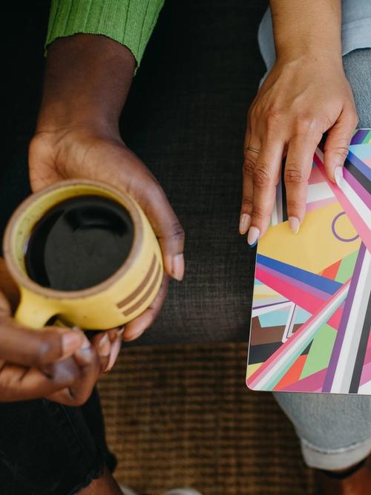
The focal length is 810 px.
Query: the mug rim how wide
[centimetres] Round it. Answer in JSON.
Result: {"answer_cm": 8}
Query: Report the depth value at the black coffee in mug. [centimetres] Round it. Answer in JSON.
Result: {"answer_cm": 51}
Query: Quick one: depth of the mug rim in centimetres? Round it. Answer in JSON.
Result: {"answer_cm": 48}
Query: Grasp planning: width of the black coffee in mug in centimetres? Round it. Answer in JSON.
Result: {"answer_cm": 7}
